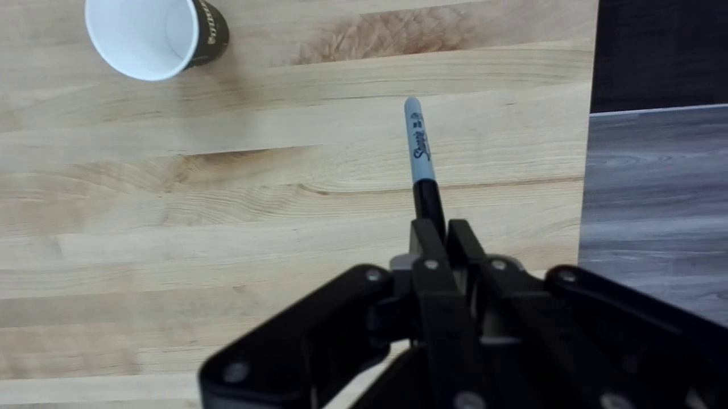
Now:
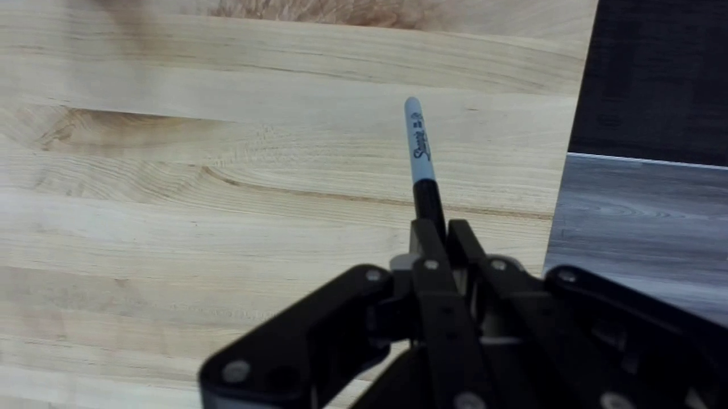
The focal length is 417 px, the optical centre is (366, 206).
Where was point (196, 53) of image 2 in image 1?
[284, 96]
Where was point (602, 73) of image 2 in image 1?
hidden
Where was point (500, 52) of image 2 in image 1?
[527, 56]
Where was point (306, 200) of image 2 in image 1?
[385, 197]
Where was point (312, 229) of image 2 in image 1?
[392, 220]
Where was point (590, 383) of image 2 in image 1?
on the gripper
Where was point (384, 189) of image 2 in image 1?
[447, 178]
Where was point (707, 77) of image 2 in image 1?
[687, 25]
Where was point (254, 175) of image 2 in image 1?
[340, 184]
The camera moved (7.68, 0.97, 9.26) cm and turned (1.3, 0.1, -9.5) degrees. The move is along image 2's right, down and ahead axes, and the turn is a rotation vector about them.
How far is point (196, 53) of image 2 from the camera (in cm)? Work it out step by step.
In image 1: (284, 96)
Lens distortion: small
Corrected for the turn = (284, 96) rotated by (-1.3, -0.1, 9.5) degrees = (302, 94)
Shift in x = 302 - 196 = 106 px
Pixels from centre = 302 - 366 = -64 px
Depth = (focal length × move right - pixels from centre × move ahead) / shift = (417 × 7.68 - (-64) × 9.26) / 106 = (3202.56 - (-592.64)) / 106 = 3795.2 / 106 = 35.8 cm
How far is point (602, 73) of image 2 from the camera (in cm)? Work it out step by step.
In image 1: hidden, so can't triangulate
Depth by eye ≈ 115.2 cm
